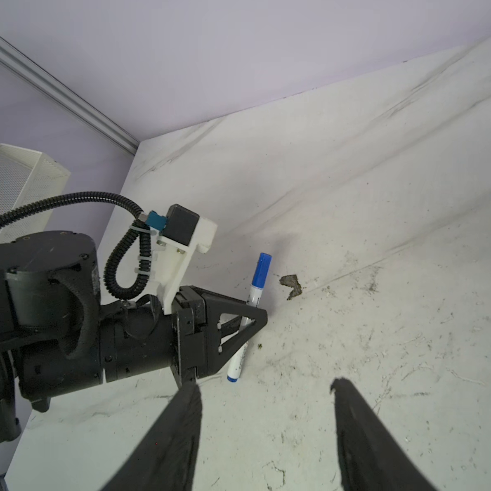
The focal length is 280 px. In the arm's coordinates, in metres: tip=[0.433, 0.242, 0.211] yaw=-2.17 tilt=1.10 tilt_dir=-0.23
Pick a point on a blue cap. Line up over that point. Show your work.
Blue cap: pixel (260, 273)
Going straight down, the gripper lands at: (389, 398)
Gap right in the image: about -0.100 m
Gap up in the image: about 0.113 m
Image right, in the arm's axes = (cos(yaw), sin(yaw)) = (cos(-2.17), sin(-2.17)) = (-0.564, -0.826)
Image up, in the arm's axes = (-sin(yaw), cos(yaw)) = (0.826, -0.564)
Move = gap right * image right + gap up * image up = -0.100 * (-0.564, -0.826) + 0.113 * (0.826, -0.564) = (0.150, 0.019) m
Target = tip + move = (0.433, 0.242) + (0.150, 0.019) = (0.583, 0.261) m
Length of the move = sqrt(0.150^2 + 0.019^2) = 0.151 m
Already lined up (within 0.02 m)? 0.151 >= 0.02, so no
